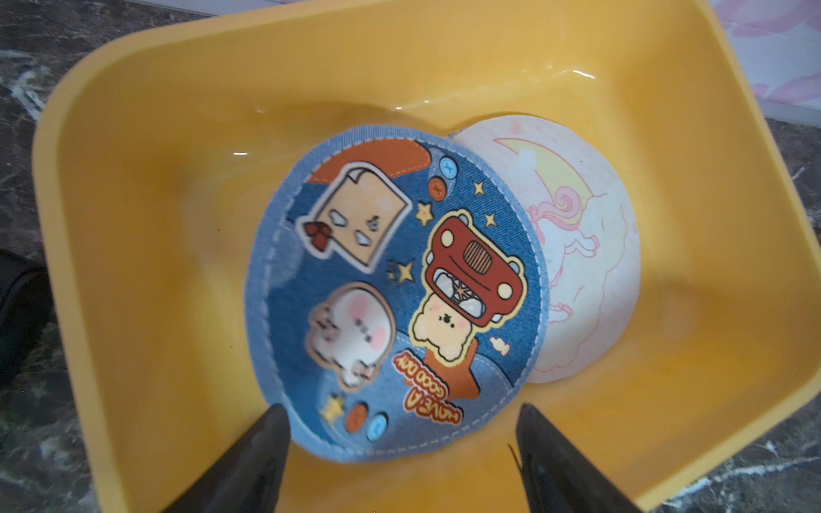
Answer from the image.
Report the depth value at the blue coaster seen at x=397, y=298. A rough figure will do. Tell me briefly.
15 centimeters from the camera.
Can you estimate how wide the blue coaster seen at x=397, y=298 actually is? A rough figure will do. Tell me briefly.
About 17 centimeters, judging by the image.
